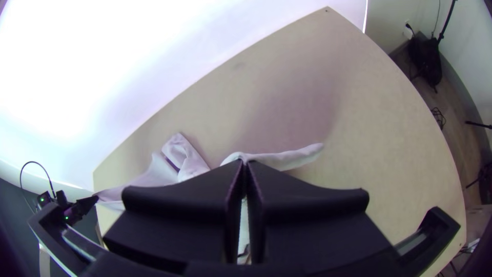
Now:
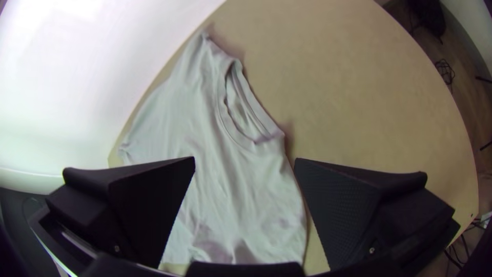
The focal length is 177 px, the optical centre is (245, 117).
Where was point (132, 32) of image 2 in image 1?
[153, 49]
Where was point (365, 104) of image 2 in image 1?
[386, 166]
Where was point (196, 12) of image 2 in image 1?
[224, 44]
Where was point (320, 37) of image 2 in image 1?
[355, 100]
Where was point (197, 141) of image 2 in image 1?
hidden
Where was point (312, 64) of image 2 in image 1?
[346, 126]
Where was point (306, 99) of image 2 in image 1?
[338, 159]
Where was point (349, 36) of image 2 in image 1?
[379, 102]
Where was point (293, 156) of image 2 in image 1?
hidden
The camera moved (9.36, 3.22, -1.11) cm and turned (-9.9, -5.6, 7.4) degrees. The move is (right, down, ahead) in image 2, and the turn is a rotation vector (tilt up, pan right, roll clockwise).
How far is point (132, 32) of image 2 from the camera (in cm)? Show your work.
In image 1: (153, 49)
Lens distortion: too large to triangulate
Estimated depth ~ 36.7 cm
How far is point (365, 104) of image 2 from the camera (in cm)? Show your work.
In image 1: (386, 166)
Lens distortion: too large to triangulate
Estimated depth ~ 21.7 cm
